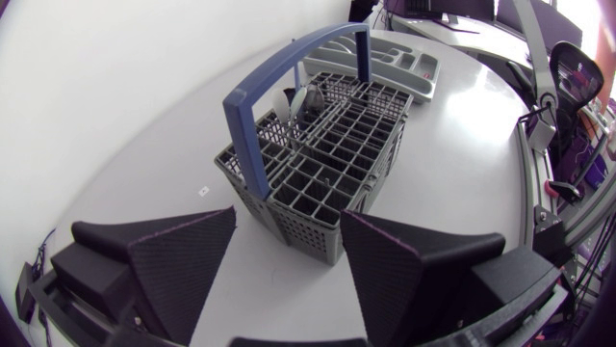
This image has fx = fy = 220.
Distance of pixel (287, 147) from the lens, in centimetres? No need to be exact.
~21 cm
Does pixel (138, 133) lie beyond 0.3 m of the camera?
Yes
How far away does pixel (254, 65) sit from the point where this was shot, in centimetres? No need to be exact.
~69 cm
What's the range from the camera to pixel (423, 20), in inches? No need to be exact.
~41 in
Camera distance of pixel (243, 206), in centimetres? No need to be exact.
~32 cm
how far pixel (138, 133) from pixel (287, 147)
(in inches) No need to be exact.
~22 in
